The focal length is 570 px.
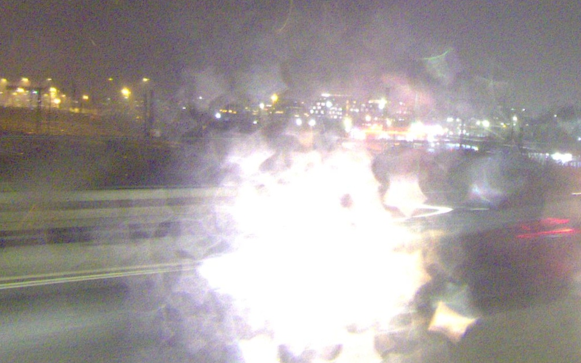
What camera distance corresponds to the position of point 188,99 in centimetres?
2739

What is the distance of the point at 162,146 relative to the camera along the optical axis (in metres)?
9.72

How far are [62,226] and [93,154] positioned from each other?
2.22 m

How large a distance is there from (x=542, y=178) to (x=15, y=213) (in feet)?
17.9

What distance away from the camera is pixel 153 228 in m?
7.56

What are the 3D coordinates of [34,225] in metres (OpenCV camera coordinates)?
(-3.09, 0.49, 7.42)

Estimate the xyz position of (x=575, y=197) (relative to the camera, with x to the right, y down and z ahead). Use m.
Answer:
(2.63, 0.15, 4.98)

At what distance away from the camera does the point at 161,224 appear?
7.70 metres

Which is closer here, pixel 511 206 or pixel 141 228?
pixel 511 206

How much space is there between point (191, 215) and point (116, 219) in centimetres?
103

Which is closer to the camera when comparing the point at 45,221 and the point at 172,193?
the point at 172,193

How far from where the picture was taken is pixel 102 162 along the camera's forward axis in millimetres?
9458

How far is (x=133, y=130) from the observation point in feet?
31.3

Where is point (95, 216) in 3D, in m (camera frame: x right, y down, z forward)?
(-2.21, 0.36, 6.87)

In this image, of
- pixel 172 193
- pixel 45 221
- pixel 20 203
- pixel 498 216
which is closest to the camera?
pixel 498 216

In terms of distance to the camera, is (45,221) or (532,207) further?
(45,221)

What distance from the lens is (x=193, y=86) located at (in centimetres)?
2748

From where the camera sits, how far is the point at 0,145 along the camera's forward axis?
29.4 feet

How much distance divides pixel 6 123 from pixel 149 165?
83.0 inches

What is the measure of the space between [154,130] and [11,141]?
80.3 inches

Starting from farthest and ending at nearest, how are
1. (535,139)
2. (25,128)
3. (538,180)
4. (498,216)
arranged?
(535,139) > (25,128) > (538,180) > (498,216)

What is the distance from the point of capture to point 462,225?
448 cm

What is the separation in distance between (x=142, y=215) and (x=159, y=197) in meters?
1.29
